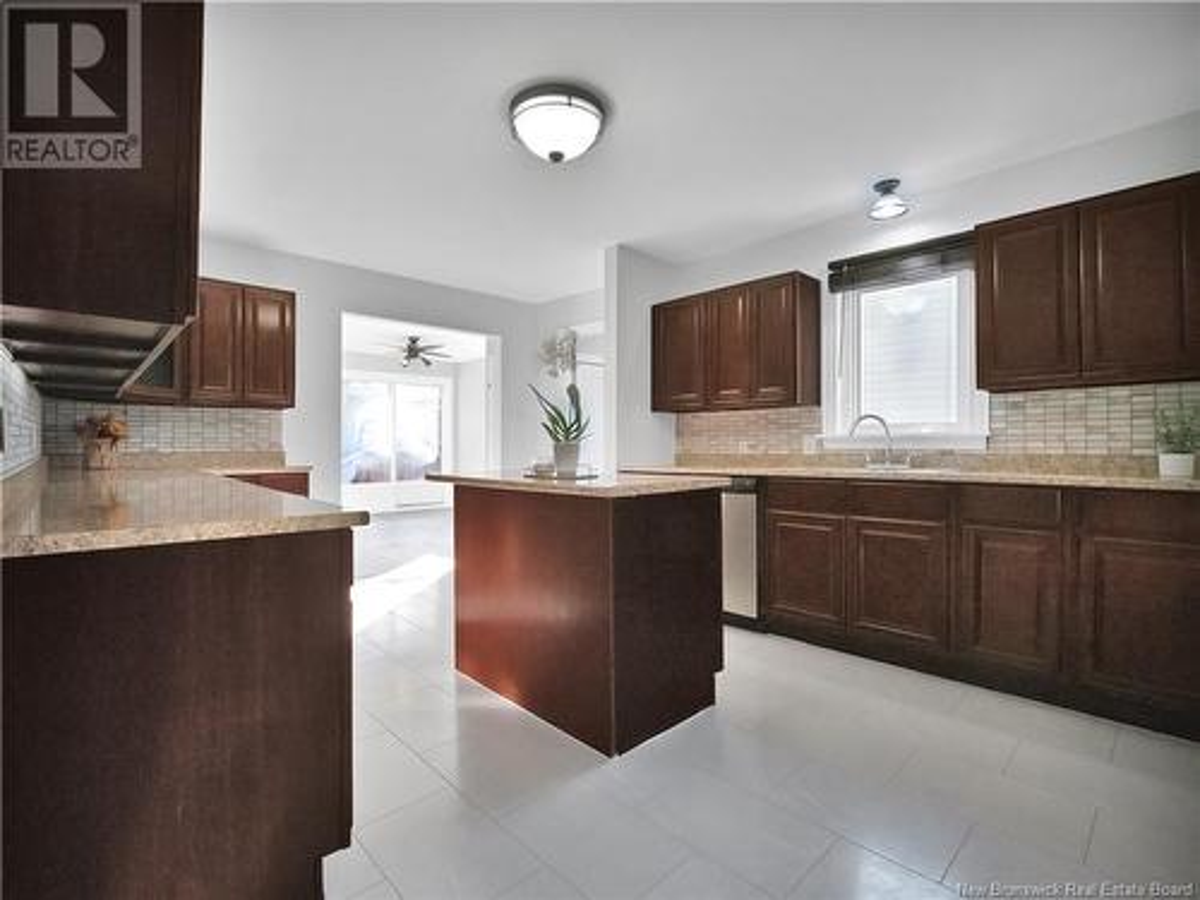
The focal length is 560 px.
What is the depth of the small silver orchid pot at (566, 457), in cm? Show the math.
Endpoints: (567, 440), (567, 478)
Real size ≈ 15.4 cm
Size in pixels = 478 − 440 = 38 px
Distance = focal length × real size ÷ size in pixels = 560 × 15.4 ÷ 38 = 226.9 cm
